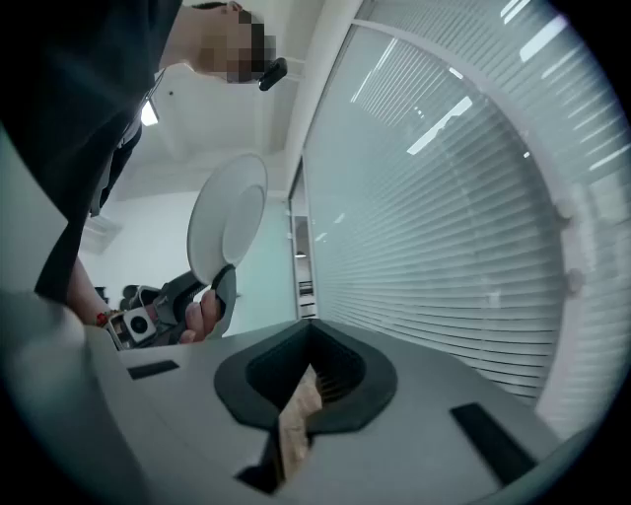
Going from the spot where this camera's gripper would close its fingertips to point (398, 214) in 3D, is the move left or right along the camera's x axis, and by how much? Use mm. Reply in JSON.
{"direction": "right", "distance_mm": 261}

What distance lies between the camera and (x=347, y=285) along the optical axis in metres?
0.702

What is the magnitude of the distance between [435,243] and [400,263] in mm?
125

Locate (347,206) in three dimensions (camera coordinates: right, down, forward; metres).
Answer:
(0.154, -0.199, 0.677)

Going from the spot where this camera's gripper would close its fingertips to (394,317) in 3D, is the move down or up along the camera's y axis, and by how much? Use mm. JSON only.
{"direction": "down", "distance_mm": 169}

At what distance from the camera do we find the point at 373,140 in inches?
18.39

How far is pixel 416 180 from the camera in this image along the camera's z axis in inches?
13.22

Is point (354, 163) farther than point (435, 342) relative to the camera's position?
Yes

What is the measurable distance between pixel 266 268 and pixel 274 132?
2274 millimetres

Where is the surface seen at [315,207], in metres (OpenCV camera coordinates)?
(0.009, -0.304, 1.073)

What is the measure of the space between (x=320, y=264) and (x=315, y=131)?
3.424 feet

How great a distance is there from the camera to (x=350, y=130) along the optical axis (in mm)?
592

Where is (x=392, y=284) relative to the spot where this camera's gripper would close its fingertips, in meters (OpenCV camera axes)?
(0.257, 0.062, 0.331)

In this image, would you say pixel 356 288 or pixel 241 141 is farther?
pixel 241 141

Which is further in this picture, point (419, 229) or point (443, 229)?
point (419, 229)

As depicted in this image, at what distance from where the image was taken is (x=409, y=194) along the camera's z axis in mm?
363

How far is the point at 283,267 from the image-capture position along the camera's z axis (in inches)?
69.96

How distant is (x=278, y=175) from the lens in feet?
7.581

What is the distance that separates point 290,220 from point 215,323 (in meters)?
1.833

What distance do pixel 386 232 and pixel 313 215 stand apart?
735 millimetres

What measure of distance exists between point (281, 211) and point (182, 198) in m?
2.045

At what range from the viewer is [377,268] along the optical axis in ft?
1.668

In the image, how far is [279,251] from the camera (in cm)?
181.3

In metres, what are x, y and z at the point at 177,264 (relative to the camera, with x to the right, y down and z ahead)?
(-2.194, 0.259, 1.881)

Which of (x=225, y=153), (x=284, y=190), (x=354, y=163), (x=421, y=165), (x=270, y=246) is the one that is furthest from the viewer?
(x=225, y=153)

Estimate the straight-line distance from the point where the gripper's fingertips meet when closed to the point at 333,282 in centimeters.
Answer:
75.7

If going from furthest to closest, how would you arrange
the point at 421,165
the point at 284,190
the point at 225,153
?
the point at 225,153 → the point at 284,190 → the point at 421,165
